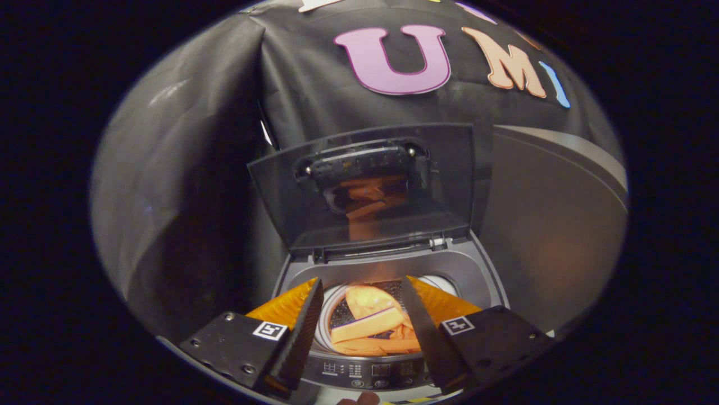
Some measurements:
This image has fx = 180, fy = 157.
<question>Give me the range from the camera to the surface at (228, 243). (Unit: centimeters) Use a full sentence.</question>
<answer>The distance between the lens and the surface at (228, 243) is 25.8 centimeters.</answer>
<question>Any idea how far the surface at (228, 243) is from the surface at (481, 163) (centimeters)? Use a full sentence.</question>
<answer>The estimated distance from the surface at (481, 163) to the surface at (228, 243) is 64.7 centimeters.</answer>
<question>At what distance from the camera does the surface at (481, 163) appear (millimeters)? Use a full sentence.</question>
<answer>The surface at (481, 163) appears at a camera distance of 442 millimeters.</answer>
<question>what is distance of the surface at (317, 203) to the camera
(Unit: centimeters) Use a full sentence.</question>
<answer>The range from the camera to the surface at (317, 203) is 27.5 centimeters.</answer>
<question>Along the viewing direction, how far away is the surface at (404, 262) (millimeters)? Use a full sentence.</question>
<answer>The surface at (404, 262) appears at a camera distance of 298 millimeters.</answer>
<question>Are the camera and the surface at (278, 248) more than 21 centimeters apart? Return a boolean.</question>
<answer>true</answer>
